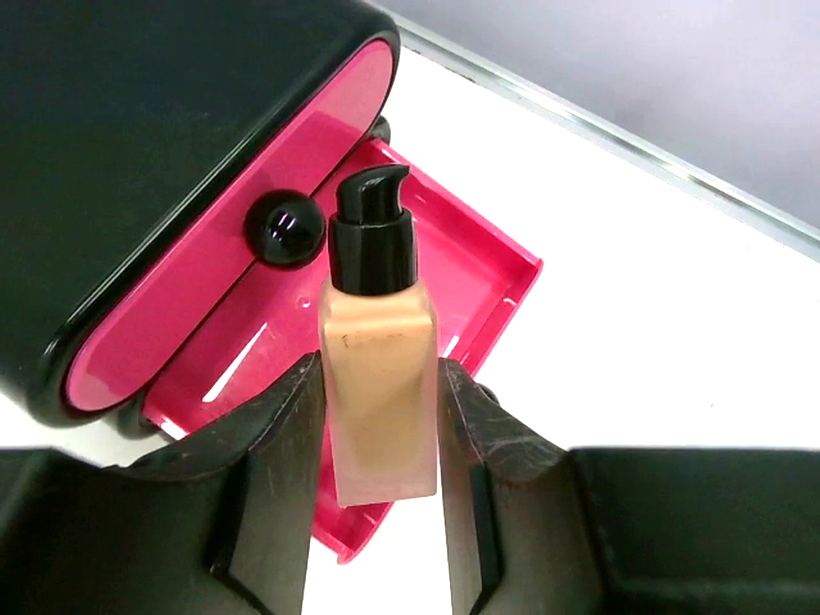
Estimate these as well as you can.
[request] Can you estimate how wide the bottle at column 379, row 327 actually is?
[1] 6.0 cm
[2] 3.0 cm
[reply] 2
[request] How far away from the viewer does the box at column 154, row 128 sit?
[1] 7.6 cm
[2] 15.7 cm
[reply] 2
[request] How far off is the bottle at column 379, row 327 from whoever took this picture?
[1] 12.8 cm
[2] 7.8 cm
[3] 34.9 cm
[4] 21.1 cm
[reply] 1
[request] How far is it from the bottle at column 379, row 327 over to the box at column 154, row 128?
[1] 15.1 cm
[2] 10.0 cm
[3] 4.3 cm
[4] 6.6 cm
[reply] 2
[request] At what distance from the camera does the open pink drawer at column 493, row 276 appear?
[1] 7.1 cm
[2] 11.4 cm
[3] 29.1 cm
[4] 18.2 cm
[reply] 3
